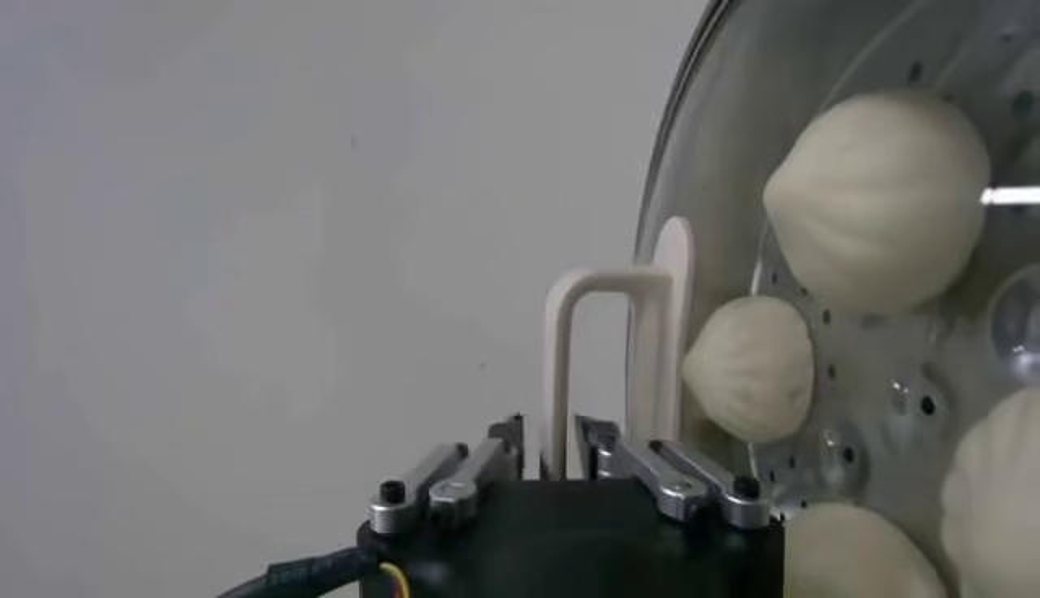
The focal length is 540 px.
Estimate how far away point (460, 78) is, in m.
0.530
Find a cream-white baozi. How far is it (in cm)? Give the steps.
Position in the image: (878, 156)
Endpoints: (798, 140), (967, 261)
Apparent span = √((967 - 798)² + (261 - 140)²) = 208 px
Actual span ≈ 6.7 cm
Distance from the camera = focal length × actual span / apparent span = 540 × 6.7 / 208 = 17.4 cm
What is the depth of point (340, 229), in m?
0.548
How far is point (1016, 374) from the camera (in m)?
0.157
